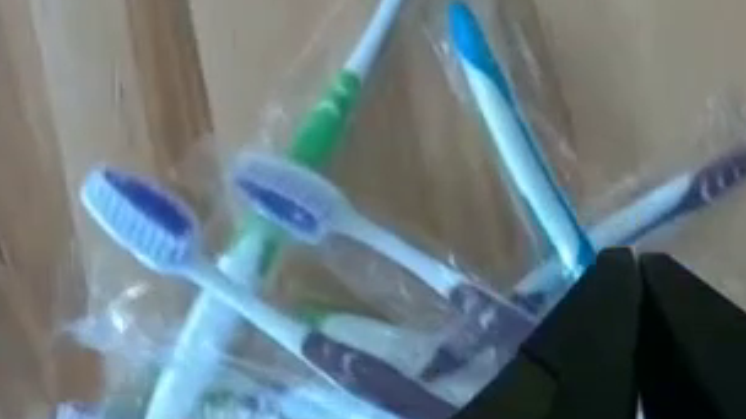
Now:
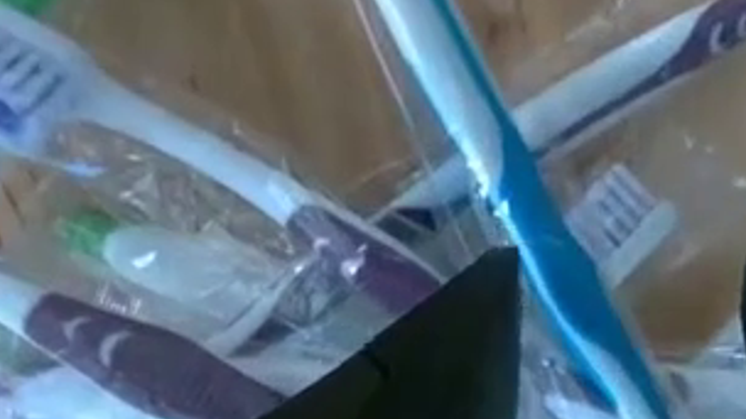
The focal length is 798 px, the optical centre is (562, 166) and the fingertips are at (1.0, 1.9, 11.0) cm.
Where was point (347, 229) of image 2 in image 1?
[488, 299]
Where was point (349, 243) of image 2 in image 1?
[486, 306]
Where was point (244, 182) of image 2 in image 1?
[424, 270]
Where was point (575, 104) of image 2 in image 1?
[621, 229]
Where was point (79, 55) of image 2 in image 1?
[339, 194]
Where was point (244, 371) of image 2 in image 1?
[426, 388]
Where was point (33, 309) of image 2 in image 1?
[304, 339]
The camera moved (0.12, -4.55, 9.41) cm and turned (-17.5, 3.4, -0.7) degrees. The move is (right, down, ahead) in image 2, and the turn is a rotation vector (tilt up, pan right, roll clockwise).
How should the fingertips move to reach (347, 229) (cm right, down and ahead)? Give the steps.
Match in image 1: (488, 299)
Lens distortion: small
Corrected for the turn = (488, 299) rotated by (17.5, -3.4, 0.7) degrees = (440, 52)
Parallax in y = 52 - 229 = -177 px
Pixels from centre = 52 - 166 = -114 px
Depth = (focal length · move down - pixels from centre · move ahead) / parallax = (798 · (-4.55) - (-114) · 9.41) / (-177) = (-3630.9 - (-1072.74)) / (-177) = -2558.16 / (-177) = 14.5 cm
Right of the camera = (x - centre x) · depth / focal length = (347 - 562) · 14.5 / 798 = -3.9 cm
Down from the camera = (y - centre y) · depth / focal length = (229 - 166) · 14.5 / 798 = 1.1 cm
Offset = (right, down, depth) - fingertips = (-3.9, 1.1, 14.5) - (1.0, 1.9, 11.0) = (-4.9, -0.8, 3.5) cm
Is that point where the fingertips would close? no
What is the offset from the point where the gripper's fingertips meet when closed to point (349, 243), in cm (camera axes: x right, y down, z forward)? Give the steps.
Match in image 1: (486, 306)
Lens distortion: small
Corrected for the turn = (486, 306) rotated by (17.5, -3.4, 0.7) degrees = (438, 59)
Parallax in y = 59 - 243 = -184 px
Pixels from centre = 59 - 166 = -107 px
Depth = (focal length · move down - pixels from centre · move ahead) / parallax = (798 · (-4.55) - (-107) · 9.41) / (-184) = (-3630.9 - (-1006.87)) / (-184) = -2624.03 / (-184) = 14.3 cm
Right of the camera = (x - centre x) · depth / focal length = (349 - 562) · 14.3 / 798 = -3.8 cm
Down from the camera = (y - centre y) · depth / focal length = (243 - 166) · 14.3 / 798 = 1.4 cm
Offset = (right, down, depth) - fingertips = (-3.8, 1.4, 14.3) - (1.0, 1.9, 11.0) = (-4.8, -0.5, 3.3) cm
Is that point where the fingertips would close? no
